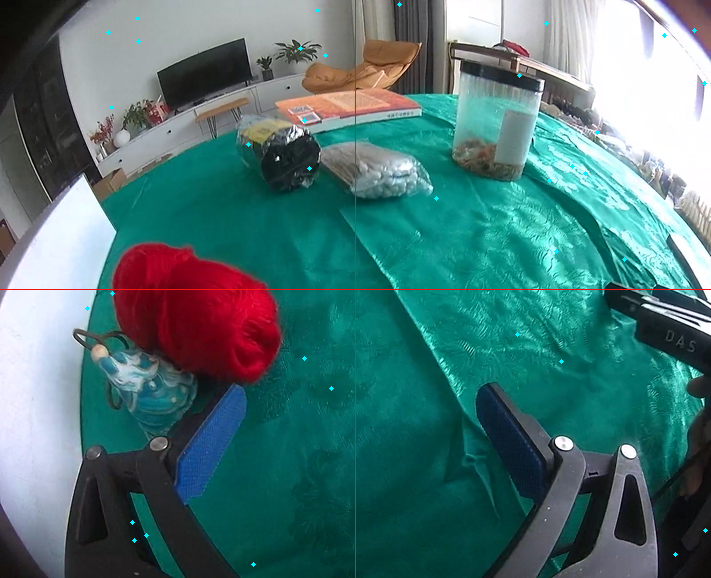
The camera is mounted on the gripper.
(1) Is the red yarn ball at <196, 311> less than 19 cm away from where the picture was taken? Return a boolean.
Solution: true
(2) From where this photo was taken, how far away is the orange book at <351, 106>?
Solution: ~34 cm
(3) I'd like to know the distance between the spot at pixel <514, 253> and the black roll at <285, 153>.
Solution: ~19 cm
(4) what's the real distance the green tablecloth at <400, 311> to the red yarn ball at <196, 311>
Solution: ~10 cm
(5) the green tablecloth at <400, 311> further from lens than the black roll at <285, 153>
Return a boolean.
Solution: false
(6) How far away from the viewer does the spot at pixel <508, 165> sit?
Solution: ~22 cm
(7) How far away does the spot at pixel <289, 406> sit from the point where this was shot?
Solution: ~12 cm
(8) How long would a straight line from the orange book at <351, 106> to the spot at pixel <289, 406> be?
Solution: ~41 cm
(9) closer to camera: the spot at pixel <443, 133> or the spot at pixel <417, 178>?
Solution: the spot at pixel <417, 178>
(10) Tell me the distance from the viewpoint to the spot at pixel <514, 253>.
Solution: ~17 cm
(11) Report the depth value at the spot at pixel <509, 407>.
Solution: ~8 cm
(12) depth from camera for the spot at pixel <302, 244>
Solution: ~19 cm
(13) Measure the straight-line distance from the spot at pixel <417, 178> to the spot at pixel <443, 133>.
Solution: ~19 cm
